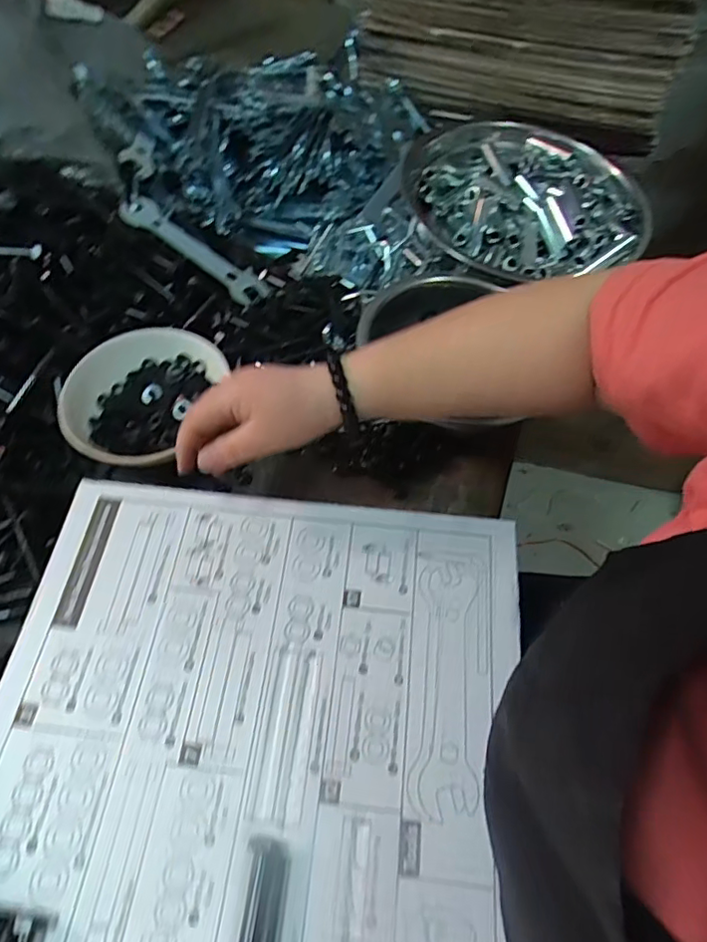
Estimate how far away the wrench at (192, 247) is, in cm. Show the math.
Edge pixels: (125, 201), (262, 298)
Real span across the line of sight ≈ 15.7 cm
Span in the image = √((262 - 125)² + (298 - 201)²) = 168 px
Focal length ≈ 580 px
Depth = focal length · real span / span in the image = 580 · 15.7 / 168 = 54.2 cm
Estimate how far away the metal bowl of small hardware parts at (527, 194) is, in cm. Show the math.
Edge pixels: (406, 200), (647, 200)
Real span across the line of sight ≈ 25.6 cm
Span in the image = 647 - 406 = 241 px
Depth = focal length · real span / span in the image = 580 · 25.6 / 241 = 61.6 cm
